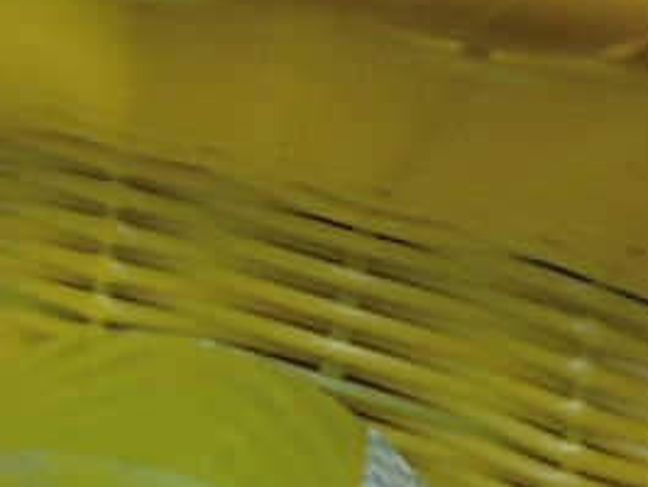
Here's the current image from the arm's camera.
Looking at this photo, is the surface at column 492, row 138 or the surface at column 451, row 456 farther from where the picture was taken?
The surface at column 451, row 456
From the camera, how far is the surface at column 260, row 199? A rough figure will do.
7 inches
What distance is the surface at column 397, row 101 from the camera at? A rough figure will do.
5 inches
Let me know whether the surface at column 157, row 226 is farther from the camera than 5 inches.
Yep
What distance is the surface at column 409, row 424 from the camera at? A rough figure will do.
7 inches
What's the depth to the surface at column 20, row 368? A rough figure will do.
6 inches
